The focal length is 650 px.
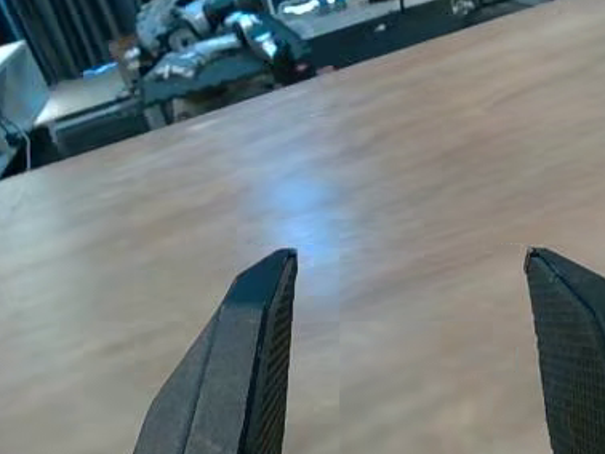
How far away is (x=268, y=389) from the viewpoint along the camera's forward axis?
82 mm

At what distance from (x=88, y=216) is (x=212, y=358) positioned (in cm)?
48.3

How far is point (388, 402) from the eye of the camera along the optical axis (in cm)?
26.1

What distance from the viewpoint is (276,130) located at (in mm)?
594

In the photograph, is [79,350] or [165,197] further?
[165,197]

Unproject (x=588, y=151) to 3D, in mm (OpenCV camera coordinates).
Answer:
(178, -47, 391)

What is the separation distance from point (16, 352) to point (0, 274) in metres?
0.121

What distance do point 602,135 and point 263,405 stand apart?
388mm

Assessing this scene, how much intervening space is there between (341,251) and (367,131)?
0.182 m

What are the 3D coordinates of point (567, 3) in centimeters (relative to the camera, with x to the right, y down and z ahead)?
(30.0, -25.3, 70.4)

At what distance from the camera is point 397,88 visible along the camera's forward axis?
0.605 m

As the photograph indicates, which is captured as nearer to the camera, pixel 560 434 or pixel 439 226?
pixel 560 434

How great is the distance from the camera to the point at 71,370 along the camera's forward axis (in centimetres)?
34.9

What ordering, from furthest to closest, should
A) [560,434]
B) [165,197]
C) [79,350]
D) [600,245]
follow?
[165,197], [79,350], [600,245], [560,434]

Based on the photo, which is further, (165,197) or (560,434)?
(165,197)

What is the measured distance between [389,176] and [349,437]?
226mm

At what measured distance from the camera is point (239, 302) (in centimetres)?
8.9

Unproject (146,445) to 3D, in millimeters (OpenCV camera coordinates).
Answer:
(-17, 23, 72)

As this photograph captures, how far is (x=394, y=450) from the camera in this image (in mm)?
239

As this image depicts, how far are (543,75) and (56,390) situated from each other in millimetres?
431

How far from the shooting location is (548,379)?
10.0 centimetres

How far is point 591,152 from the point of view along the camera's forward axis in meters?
0.388

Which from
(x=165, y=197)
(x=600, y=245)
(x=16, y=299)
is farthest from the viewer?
(x=165, y=197)
